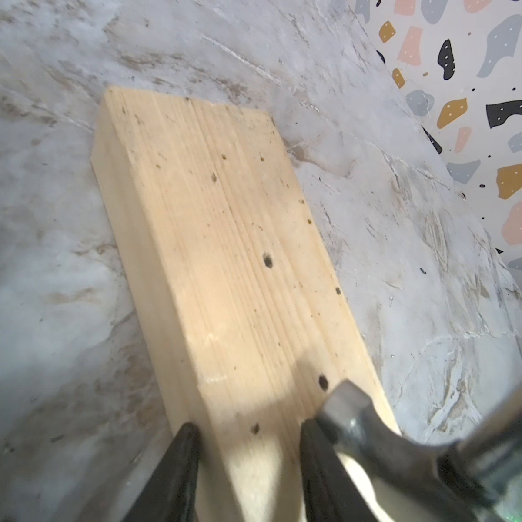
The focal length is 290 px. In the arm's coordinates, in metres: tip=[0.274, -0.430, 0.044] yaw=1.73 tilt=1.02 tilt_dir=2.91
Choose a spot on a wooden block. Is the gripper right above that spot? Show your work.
Wooden block: pixel (252, 334)
Going straight down, the gripper lands at: (249, 437)
Offset right in the picture ~ -0.003 m
Offset up in the picture ~ 0.029 m
Picture right, in the arm's axes = (cos(yaw), sin(yaw)) = (cos(1.73), sin(1.73)) = (-0.159, 0.987)
Picture up, in the arm's axes = (-sin(yaw), cos(yaw)) = (-0.987, -0.159)
Move = offset right * picture right + offset up * picture up = -0.003 * (-0.159, 0.987) + 0.029 * (-0.987, -0.159) = (-0.028, -0.008) m
New position = tip + move = (0.274, -0.430) + (-0.028, -0.008) = (0.246, -0.438) m
Distance to move = sqrt((-0.028)**2 + (-0.008)**2) = 0.029 m
Lined up (within 0.02 m)? 0.029 >= 0.02, so no
